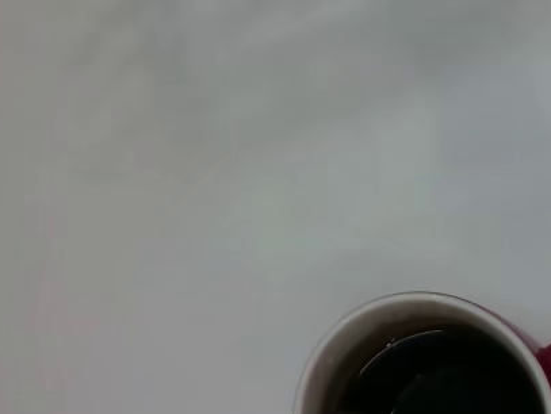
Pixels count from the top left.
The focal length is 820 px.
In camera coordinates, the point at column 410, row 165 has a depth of 371 mm.
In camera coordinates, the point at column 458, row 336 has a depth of 284 mm.
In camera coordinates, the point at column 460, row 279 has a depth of 345 mm.
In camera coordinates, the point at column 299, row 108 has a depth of 402 mm.
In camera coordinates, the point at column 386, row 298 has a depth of 270 mm.
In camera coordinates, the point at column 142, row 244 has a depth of 406 mm.
